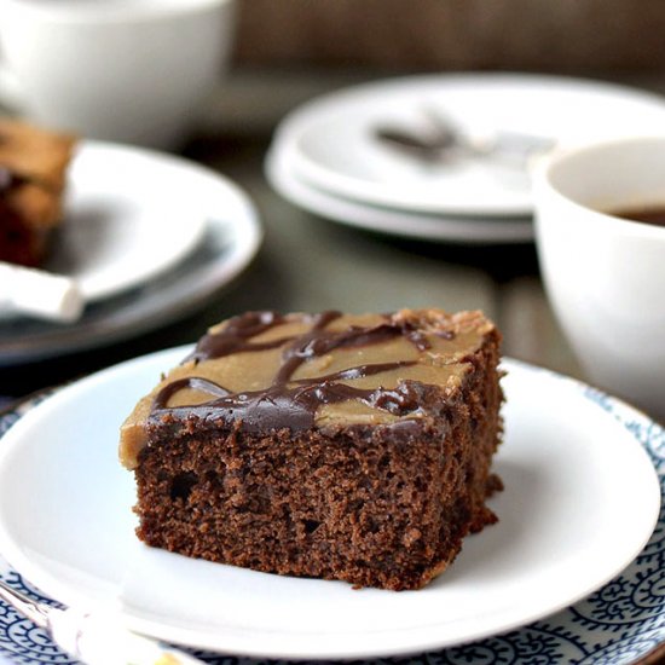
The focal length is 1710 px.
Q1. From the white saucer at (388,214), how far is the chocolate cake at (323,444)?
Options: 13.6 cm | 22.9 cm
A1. 22.9 cm

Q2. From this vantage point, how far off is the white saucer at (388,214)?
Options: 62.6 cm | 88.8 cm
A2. 62.6 cm

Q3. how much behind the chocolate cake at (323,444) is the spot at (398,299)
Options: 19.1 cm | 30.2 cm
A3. 19.1 cm

